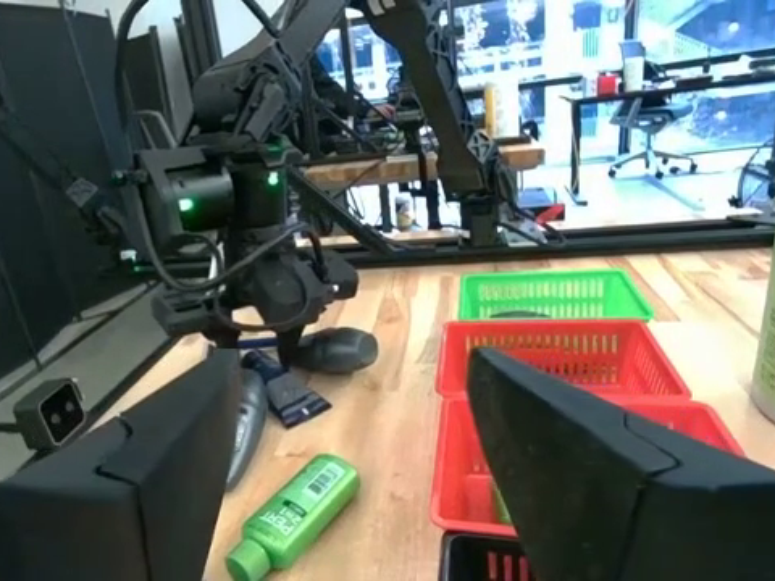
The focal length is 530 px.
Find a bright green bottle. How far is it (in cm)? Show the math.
Position in the image: (283, 526)
Edges: (270, 500), (312, 542)
Span in the image = sqrt((312 - 270)**2 + (542 - 500)**2) = 59 px
Actual span ~ 3.5 cm
Depth = focal length * actual span / span in the image = 530 * 3.5 / 59 = 31.4 cm
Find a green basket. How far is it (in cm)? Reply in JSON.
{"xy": [552, 292], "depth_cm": 52.6}
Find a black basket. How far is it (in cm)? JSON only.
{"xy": [477, 557], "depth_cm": 24.4}
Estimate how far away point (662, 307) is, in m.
0.543
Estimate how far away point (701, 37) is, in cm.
376.6
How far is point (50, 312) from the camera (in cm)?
292.4
